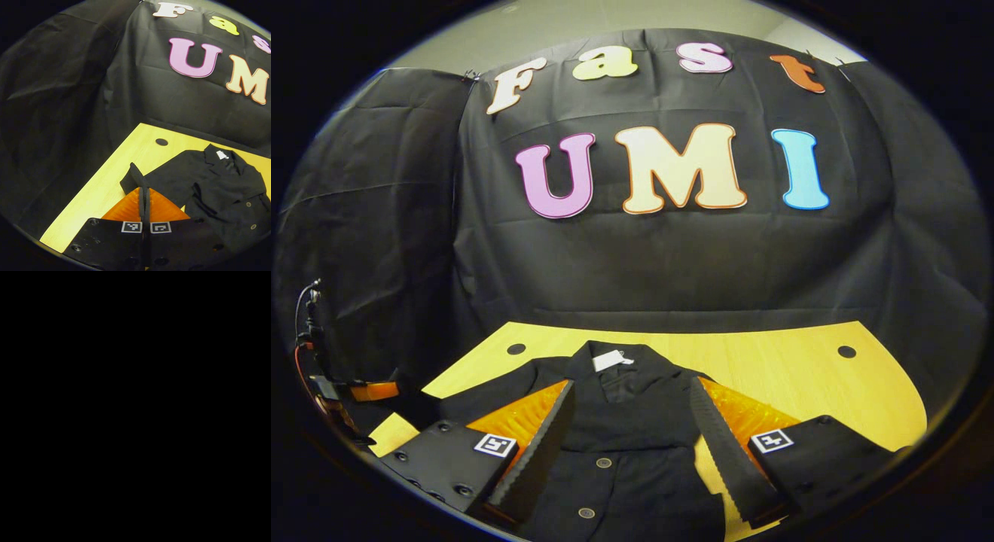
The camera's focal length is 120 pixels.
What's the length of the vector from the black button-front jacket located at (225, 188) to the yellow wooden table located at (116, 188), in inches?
11.5 inches
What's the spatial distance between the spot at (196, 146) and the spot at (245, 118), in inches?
18.5 inches
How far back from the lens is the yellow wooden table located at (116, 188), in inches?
9.9 inches
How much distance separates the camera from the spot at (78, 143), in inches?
21.9 inches
